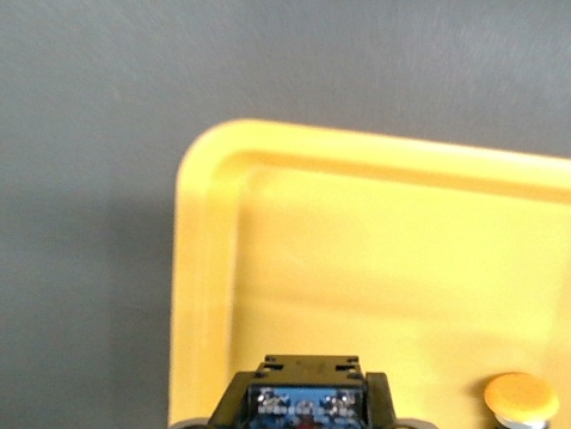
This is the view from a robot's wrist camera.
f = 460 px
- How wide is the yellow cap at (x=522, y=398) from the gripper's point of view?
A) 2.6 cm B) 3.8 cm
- B
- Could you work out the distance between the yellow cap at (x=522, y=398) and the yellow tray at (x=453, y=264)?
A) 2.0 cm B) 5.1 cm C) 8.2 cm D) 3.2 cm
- C
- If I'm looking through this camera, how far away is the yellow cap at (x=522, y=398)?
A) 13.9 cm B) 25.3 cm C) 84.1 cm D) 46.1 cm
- B
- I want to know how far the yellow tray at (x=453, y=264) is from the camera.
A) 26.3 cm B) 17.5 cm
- A
